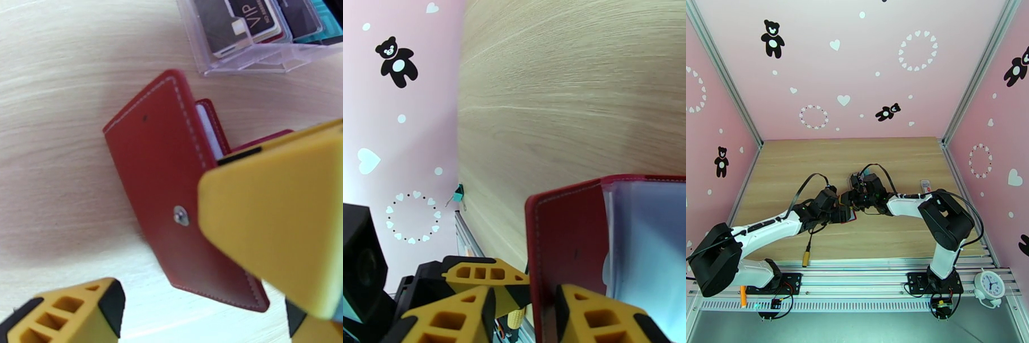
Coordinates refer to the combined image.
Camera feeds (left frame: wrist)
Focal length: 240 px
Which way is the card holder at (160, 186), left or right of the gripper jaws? left
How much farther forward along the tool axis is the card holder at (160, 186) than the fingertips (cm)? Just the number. 3.4
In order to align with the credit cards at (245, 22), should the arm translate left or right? right
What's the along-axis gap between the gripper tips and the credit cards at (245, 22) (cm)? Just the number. 10.5
